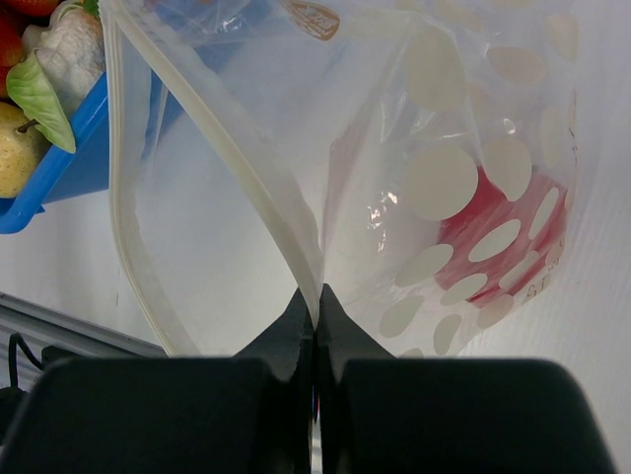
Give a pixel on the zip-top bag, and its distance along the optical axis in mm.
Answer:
(444, 148), 290 mm

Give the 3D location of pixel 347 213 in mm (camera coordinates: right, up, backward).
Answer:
(24, 23, -326)

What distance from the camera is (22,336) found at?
537 mm

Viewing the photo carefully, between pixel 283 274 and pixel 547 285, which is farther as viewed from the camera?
pixel 283 274

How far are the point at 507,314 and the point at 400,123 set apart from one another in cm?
17.8

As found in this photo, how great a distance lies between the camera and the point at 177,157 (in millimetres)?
396

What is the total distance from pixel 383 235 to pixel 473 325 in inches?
4.38

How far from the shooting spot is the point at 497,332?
12.66 inches

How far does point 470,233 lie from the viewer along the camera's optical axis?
298 mm

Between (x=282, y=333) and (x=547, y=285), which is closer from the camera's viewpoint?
(x=282, y=333)

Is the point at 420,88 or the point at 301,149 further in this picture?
the point at 301,149

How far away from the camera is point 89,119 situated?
274 mm

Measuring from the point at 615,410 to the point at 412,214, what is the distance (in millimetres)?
222

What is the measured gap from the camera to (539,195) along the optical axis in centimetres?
28.9

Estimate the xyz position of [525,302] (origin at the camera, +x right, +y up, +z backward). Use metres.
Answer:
(0.166, -0.050, -0.310)

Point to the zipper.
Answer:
(232,168)

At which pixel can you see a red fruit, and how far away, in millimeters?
[513, 211], 293 millimeters

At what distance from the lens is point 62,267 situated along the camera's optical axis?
487mm

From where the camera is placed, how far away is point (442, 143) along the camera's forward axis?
0.951 ft

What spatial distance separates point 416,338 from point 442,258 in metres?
0.074
